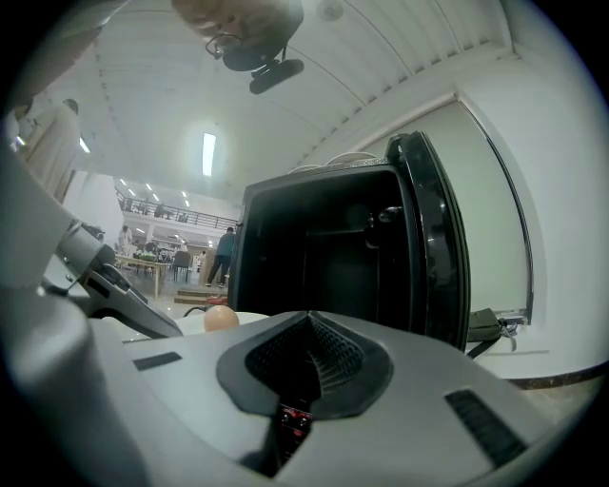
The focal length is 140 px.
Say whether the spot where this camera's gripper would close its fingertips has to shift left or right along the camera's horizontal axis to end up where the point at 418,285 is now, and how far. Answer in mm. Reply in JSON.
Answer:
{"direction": "right", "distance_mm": 156}

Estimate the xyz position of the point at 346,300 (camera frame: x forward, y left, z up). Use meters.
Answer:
(0.464, -0.132, -0.199)

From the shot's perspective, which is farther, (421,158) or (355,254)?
(355,254)

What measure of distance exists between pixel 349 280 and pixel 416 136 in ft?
1.416

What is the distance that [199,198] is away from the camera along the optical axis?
3580 mm

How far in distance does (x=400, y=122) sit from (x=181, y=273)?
17.566ft

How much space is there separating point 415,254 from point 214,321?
270 mm

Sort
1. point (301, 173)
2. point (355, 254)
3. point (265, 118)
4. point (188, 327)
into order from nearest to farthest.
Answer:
point (188, 327) → point (301, 173) → point (355, 254) → point (265, 118)

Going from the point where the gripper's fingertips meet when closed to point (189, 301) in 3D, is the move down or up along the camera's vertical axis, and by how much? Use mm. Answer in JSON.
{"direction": "down", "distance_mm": 1085}

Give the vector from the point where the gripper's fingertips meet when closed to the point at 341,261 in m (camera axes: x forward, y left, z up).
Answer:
(0.396, -0.124, -0.015)

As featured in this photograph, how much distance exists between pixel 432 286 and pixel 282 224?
37.9cm

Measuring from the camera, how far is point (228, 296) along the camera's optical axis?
0.912 ft

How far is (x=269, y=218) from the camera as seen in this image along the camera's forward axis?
0.368 m

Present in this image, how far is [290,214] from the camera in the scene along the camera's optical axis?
0.404 m

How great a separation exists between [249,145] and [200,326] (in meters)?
2.730

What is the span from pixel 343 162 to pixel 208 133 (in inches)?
87.61

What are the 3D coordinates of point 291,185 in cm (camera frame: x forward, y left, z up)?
(28.4, 3.4, 11.8)

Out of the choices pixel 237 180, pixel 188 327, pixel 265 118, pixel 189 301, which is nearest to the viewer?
pixel 188 327

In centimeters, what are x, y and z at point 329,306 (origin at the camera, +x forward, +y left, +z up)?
(47.8, -7.6, -22.8)

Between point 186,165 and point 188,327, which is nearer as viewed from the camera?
point 188,327

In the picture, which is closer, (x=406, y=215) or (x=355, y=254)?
(x=406, y=215)

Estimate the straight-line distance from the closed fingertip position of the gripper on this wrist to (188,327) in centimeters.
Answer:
15.2

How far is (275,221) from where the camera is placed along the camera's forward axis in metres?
0.390

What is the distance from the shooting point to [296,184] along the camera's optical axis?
0.281 meters

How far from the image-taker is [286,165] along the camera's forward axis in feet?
8.605

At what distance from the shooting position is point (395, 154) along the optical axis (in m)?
0.212

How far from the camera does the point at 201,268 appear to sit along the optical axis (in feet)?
11.001
